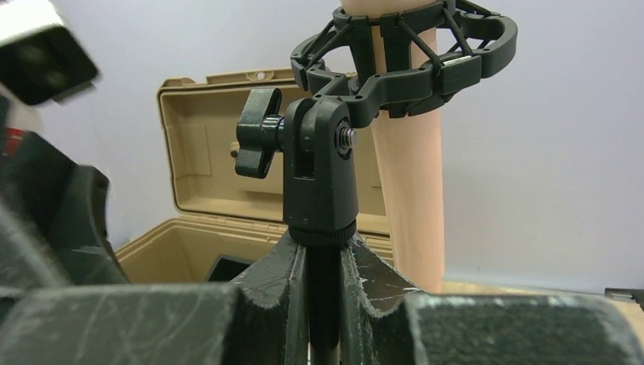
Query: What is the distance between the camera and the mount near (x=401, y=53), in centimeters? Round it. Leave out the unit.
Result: 15
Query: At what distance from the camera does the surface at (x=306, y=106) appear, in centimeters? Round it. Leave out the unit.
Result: 10
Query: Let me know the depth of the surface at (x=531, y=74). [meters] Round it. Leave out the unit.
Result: 0.54
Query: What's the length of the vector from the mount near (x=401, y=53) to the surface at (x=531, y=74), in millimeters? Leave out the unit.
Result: 499
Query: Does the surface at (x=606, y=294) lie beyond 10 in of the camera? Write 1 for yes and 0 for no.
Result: 1
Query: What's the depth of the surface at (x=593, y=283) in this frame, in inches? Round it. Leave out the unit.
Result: 25
